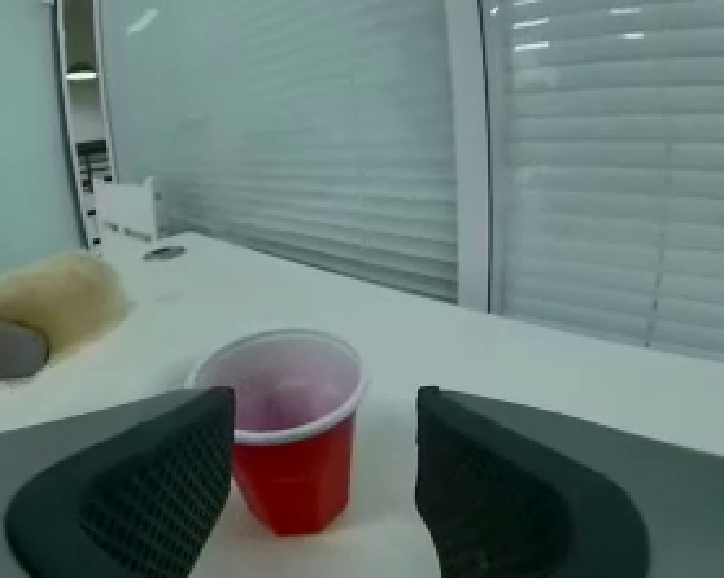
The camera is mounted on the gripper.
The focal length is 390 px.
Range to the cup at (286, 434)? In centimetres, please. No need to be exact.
Roughly 14 cm from the viewpoint.
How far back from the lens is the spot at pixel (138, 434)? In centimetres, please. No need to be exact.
It's 7 cm away.
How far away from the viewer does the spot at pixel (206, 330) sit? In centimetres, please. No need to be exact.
Its depth is about 34 cm.
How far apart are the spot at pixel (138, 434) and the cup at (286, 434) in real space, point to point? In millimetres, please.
Around 75 mm.
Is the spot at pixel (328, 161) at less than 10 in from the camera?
no
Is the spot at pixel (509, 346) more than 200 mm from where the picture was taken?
yes
